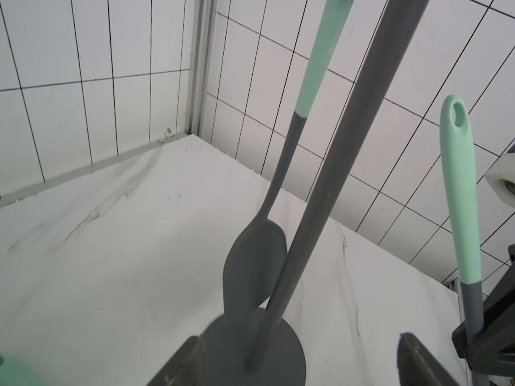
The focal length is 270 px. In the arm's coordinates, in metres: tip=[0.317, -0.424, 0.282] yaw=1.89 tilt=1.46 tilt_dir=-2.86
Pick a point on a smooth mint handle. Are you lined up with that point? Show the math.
Smooth mint handle: pixel (15, 377)
Where the gripper would land if lowered straight down: below the image
Gap right in the image ≈ -0.195 m
Gap up in the image ≈ 0.070 m
Image right, in the arm's axes = (cos(yaw), sin(yaw)) = (cos(1.89), sin(1.89)) = (-0.314, 0.949)
Image up, in the arm's axes = (-sin(yaw), cos(yaw)) = (-0.949, -0.314)
Move = gap right · image right + gap up · image up = -0.195 · (-0.314, 0.949) + 0.070 · (-0.949, -0.314) = (-0.005, -0.207) m
New position = tip + move = (0.317, -0.424) + (-0.005, -0.207) = (0.312, -0.631) m
Length of the move = √((-0.005)² + (-0.207)²) = 0.207 m
Lined up (within 0.02 m)? 0.207 ≥ 0.02, so no
